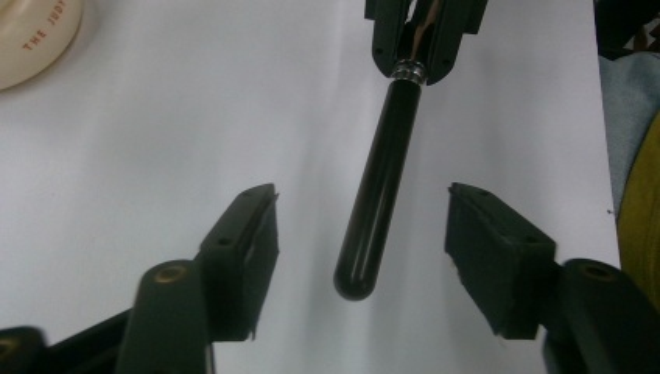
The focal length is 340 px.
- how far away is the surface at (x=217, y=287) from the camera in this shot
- 2.7 inches
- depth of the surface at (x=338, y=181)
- 6.5 inches
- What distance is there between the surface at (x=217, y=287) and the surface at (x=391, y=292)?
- 3.9 inches
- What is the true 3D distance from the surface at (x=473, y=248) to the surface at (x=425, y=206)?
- 3.0 inches
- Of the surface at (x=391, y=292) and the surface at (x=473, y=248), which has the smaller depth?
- the surface at (x=473, y=248)
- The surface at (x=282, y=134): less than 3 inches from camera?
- no
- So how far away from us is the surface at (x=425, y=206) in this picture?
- 6.4 inches
